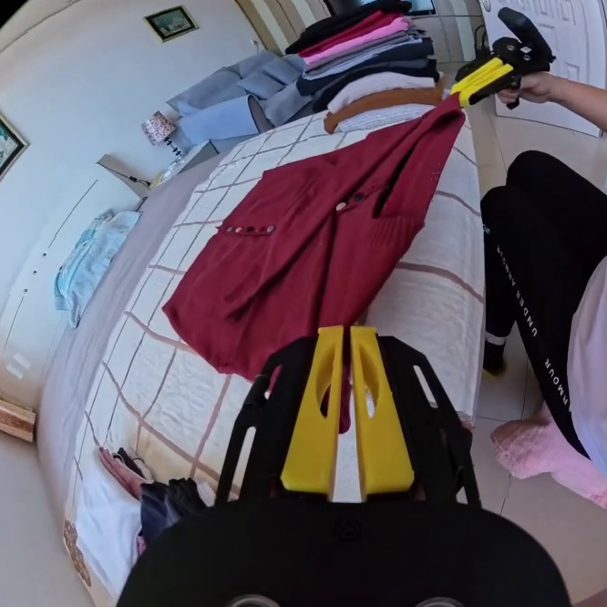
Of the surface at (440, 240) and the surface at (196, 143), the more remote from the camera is the surface at (196, 143).
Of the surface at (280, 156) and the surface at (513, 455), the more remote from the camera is the surface at (280, 156).
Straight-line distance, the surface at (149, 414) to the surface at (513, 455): eighty-four centimetres.
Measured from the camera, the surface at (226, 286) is fifty-one centimetres away.
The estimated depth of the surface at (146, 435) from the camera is forty-eight centimetres.
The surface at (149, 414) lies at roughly fifty centimetres from the camera.
